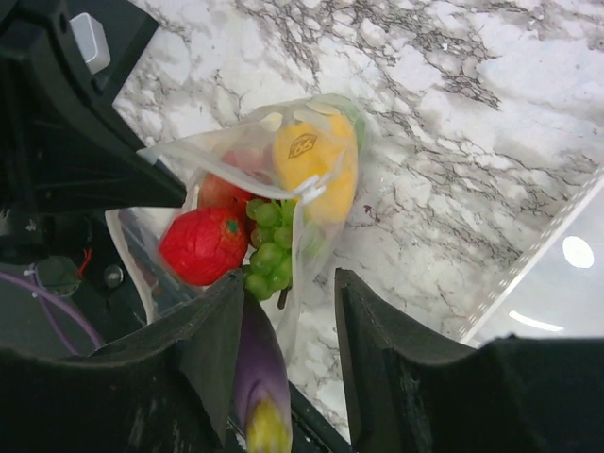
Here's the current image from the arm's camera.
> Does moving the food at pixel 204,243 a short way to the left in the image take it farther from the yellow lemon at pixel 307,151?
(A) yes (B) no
A
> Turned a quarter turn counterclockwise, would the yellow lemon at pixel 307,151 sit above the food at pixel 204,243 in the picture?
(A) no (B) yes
B
